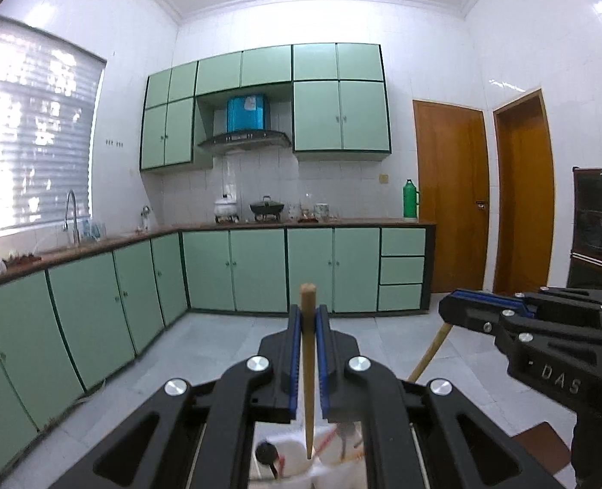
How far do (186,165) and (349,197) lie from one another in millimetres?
1564

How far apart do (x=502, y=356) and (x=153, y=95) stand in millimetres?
3629

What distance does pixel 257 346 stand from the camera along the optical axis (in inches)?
66.22

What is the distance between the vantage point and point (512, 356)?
0.068m

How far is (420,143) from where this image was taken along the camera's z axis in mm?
2291

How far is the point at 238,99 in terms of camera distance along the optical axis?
2.127 meters

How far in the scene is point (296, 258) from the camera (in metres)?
2.043

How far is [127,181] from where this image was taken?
2014 millimetres

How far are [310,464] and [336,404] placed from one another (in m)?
0.296

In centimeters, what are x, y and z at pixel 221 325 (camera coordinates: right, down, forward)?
(-64.7, 65.2, 199.3)

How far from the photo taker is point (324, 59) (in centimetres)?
183.2

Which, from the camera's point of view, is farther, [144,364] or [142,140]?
[142,140]

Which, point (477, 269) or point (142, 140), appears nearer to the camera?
point (142, 140)

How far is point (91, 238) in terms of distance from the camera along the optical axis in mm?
1511

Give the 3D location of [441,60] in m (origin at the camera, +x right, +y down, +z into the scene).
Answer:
(1.529, -2.050, 2.082)

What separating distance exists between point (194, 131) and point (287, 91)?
908 millimetres

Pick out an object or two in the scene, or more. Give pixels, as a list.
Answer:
- wooden chopstick [307,367]
